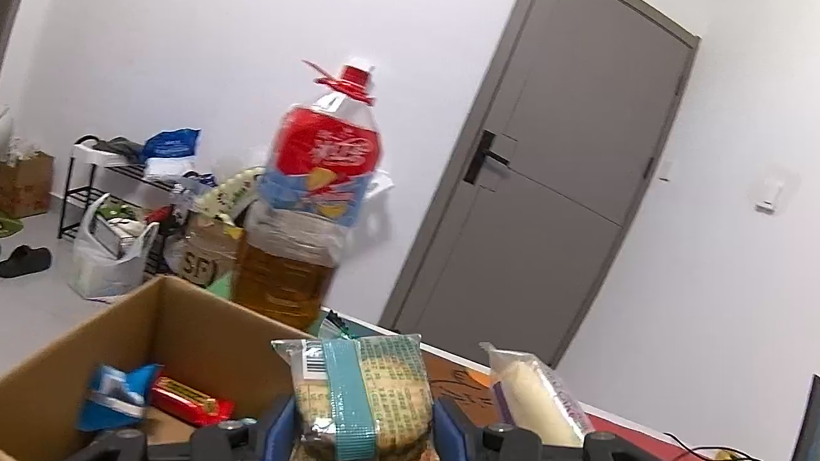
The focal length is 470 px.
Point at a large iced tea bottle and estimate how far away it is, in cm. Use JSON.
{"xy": [327, 150], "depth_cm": 43.6}
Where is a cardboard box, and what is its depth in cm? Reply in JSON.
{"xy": [21, 189], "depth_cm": 180.5}
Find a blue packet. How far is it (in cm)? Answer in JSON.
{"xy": [118, 396], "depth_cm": 24.8}
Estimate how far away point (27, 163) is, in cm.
179.5
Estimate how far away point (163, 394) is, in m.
0.30
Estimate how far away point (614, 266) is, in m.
1.86
